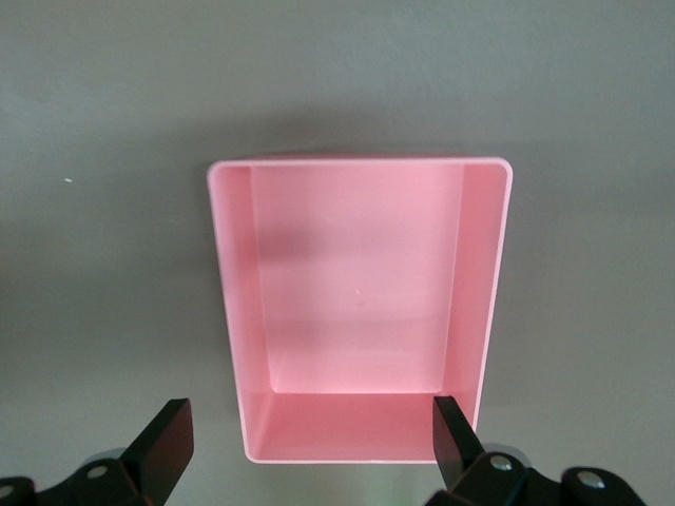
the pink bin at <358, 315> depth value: 47.8 cm.
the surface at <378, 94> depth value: 38.5 cm.
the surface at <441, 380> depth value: 51.2 cm.
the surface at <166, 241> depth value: 44.5 cm.
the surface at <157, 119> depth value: 39.7 cm.
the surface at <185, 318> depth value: 48.1 cm.
